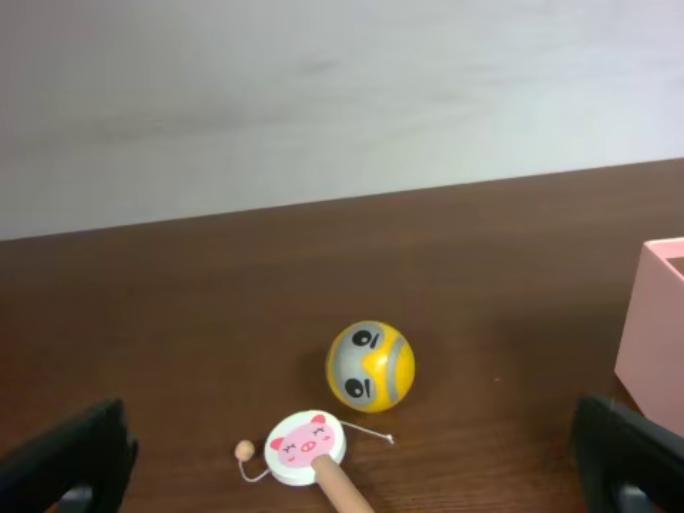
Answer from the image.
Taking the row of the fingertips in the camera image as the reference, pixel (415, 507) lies below it.
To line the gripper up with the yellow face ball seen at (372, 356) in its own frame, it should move 1.0 centimeters right and 10.5 centimeters down.
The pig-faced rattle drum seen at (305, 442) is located 20.7 centimeters from the end effector's fingertips.
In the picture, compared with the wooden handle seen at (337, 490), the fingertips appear higher.
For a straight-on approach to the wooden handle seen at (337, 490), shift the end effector 1.0 centimeters left and 15.3 centimeters down.
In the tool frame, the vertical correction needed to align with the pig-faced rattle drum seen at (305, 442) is 15.5 centimeters down.
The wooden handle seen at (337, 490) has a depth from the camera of 25.2 centimeters.
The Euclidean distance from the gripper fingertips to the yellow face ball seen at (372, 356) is 18.8 centimeters.
